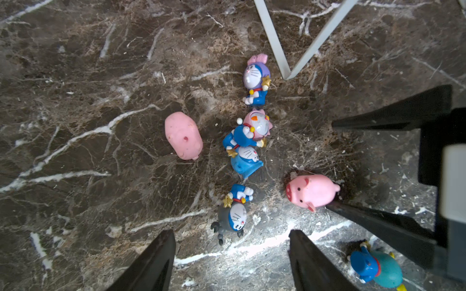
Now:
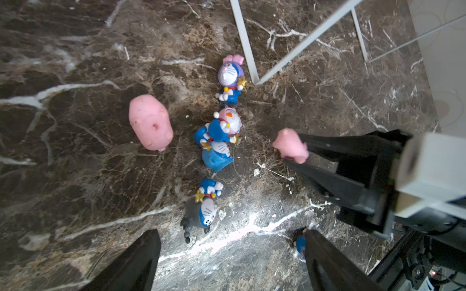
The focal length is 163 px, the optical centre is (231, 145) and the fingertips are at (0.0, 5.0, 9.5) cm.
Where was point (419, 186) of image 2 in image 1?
out of view
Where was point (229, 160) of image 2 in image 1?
[258, 165]
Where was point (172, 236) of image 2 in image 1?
[209, 236]
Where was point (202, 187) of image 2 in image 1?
[230, 193]
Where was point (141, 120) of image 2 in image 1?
[173, 135]
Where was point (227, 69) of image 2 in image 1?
[250, 71]
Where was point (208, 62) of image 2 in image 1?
[234, 68]
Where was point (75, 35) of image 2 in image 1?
[128, 73]
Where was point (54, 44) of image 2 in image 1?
[115, 84]
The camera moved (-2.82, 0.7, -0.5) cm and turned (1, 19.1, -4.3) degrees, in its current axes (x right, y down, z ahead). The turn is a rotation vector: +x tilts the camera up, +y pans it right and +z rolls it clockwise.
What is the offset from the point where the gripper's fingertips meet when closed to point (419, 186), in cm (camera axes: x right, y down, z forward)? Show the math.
Same point in image 1: out of view, so can't triangulate
Depth ~ 9.3 cm
Right of the camera ~ 10.8 cm
Down from the camera ~ 2.2 cm
From the fingertips = (right, down, depth) - fingertips = (10.8, 2.2, 9.3) - (0.0, 5.0, 9.5) = (10.8, -2.8, -0.2) cm
Between the fingers? no
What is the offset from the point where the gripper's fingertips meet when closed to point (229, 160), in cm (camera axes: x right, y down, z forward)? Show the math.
Same point in image 1: (258, 165)
Lens distortion: small
Without the rotation = (258, 165) rotated by (-1, -19.1, 4.3) degrees = (201, 168)
Shift in x = 201 - 229 = -28 px
Pixels from centre = 201 - 231 = -30 px
Depth = (focal length * move right - pixels from centre * move ahead) / shift = (163 * (-2.82) - (-30) * (-0.5)) / (-28) = (-459.66 - 15) / (-28) = -474.66 / (-28) = 17.0 cm
Right of the camera = (x - centre x) * depth / focal length = (229 - 231) * 17.0 / 163 = -0.2 cm
Down from the camera = (y - centre y) * depth / focal length = (160 - 145) * 17.0 / 163 = 1.6 cm
From the fingertips = (right, down, depth) - fingertips = (-0.2, 1.6, 17.0) - (0.0, 5.0, 9.5) = (-0.2, -3.4, 7.5) cm
Between the fingers? no
